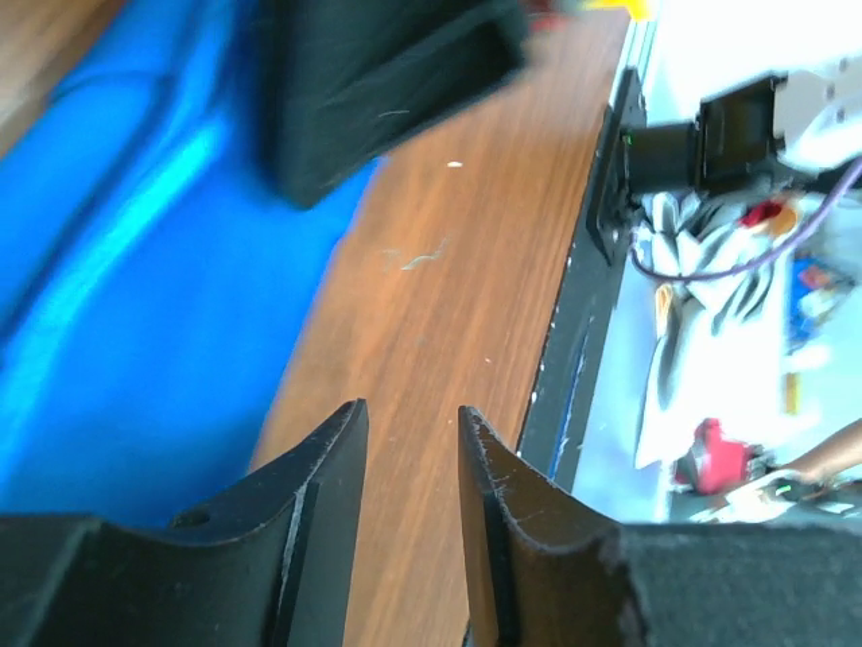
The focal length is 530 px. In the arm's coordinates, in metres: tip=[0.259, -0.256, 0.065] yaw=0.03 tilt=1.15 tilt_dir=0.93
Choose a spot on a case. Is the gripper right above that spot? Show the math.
Case: pixel (150, 270)
Where the gripper would land: (282, 394)
Gap right in the image ≈ -0.049 m
Gap up in the image ≈ 0.039 m
Image right, in the arm's axes = (cos(yaw), sin(yaw)) = (cos(0.03), sin(0.03)) = (1.000, 0.030)
Image up, in the arm's axes = (-sin(yaw), cos(yaw)) = (-0.030, 1.000)
Move = gap right × image right + gap up × image up = -0.049 × (1.000, 0.030) + 0.039 × (-0.030, 1.000) = (-0.050, 0.038) m
Goal = tip + move = (0.259, -0.256) + (-0.050, 0.038) = (0.209, -0.218) m
Distance to move = √((-0.050)² + 0.038²) = 0.063 m
Lined up (within 0.02 m)? 0.063 ≥ 0.02, so no
